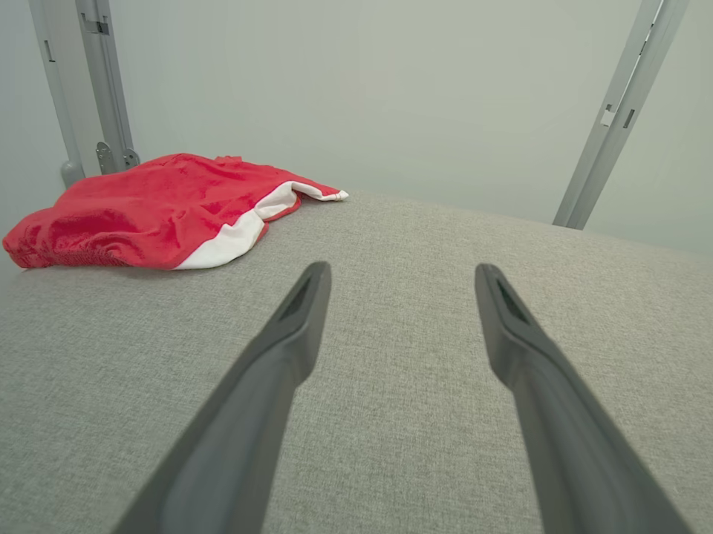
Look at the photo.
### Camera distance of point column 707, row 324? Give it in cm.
roughly 29.2 cm

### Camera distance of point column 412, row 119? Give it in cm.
roughly 70.1 cm

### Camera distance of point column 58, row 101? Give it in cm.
roughly 67.8 cm

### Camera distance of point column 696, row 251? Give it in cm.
roughly 71.3 cm

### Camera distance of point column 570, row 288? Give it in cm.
roughly 32.1 cm

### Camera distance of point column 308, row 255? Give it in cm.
roughly 33.1 cm

